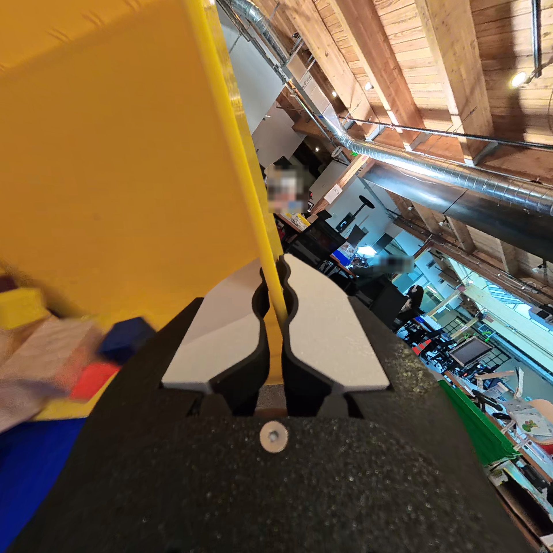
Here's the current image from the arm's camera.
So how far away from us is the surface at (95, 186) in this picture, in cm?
17 cm
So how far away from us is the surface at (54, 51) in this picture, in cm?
13 cm
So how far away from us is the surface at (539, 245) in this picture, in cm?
291 cm
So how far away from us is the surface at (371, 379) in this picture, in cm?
7 cm
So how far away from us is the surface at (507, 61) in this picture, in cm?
246 cm
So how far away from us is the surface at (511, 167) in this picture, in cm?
318 cm
